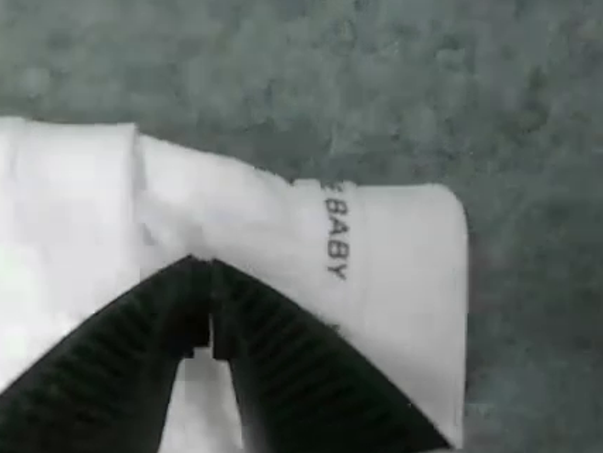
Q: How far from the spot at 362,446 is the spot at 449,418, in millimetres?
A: 47 millimetres
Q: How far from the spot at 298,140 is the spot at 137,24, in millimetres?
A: 34 millimetres
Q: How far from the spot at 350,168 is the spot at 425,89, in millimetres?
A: 19 millimetres
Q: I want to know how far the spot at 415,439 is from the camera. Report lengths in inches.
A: 3.5 inches
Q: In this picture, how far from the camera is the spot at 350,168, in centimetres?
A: 11.6 centimetres
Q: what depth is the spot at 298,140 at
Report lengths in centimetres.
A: 11.3 centimetres
